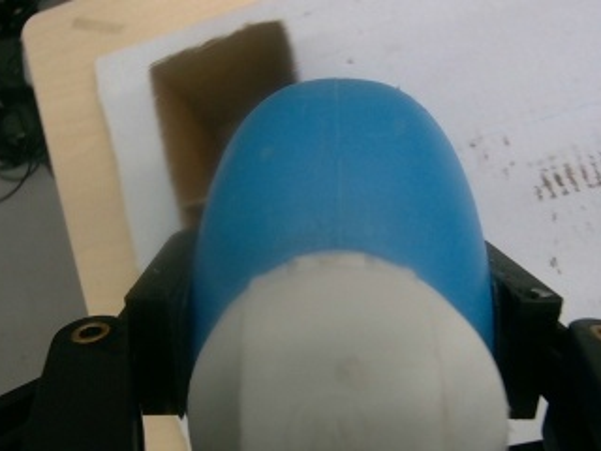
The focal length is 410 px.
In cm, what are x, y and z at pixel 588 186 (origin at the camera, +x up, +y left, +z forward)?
(3.7, -27.5, 39.9)

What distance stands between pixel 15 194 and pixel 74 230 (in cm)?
90.2

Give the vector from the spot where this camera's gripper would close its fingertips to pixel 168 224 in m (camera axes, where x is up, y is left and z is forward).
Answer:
(0.009, 0.150, 0.327)

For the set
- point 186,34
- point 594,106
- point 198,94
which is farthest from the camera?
point 186,34

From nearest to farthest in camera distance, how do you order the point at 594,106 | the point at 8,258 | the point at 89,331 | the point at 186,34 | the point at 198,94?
the point at 89,331 → the point at 198,94 → the point at 594,106 → the point at 186,34 → the point at 8,258

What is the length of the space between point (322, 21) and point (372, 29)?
5.3 centimetres

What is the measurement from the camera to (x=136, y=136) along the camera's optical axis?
44.7 centimetres

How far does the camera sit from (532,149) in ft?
1.327

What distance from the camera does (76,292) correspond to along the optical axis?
1133 mm

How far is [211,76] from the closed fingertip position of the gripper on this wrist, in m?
0.236

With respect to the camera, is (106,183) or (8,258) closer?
(106,183)

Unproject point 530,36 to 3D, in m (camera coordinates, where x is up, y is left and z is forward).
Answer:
(0.185, -0.224, 0.406)

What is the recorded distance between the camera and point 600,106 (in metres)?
0.400

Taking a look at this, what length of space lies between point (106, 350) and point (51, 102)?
0.510 meters

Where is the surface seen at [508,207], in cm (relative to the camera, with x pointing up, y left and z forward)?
(1.7, -20.2, 40.6)

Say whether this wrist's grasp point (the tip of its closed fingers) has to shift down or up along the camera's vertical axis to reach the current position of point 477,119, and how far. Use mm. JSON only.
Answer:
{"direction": "up", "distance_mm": 112}

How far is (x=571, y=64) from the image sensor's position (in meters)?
0.402

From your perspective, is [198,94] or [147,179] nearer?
[198,94]

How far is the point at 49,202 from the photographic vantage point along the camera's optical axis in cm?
114.1

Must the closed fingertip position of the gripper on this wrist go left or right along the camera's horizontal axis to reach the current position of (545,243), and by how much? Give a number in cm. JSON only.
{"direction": "right", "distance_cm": 23.2}

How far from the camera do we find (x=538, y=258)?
15.85 inches

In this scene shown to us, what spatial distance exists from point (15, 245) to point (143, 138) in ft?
3.228

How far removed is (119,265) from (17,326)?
96.9 cm

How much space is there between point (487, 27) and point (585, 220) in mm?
211

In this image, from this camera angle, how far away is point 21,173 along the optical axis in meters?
1.150

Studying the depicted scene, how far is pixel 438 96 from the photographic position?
41.4 centimetres

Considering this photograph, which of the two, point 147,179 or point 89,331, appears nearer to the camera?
point 89,331
